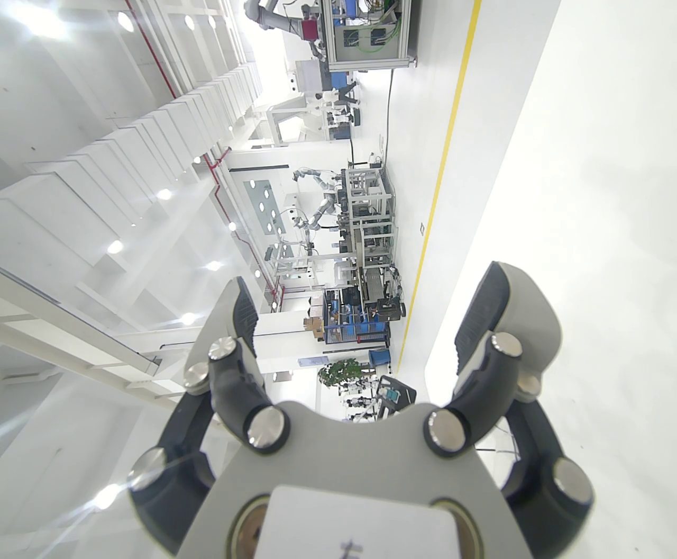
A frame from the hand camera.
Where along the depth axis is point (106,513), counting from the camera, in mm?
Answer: 3546
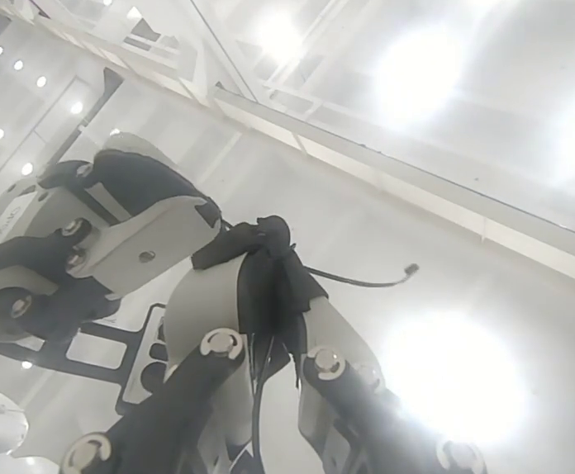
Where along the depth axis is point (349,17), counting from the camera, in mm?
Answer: 5510
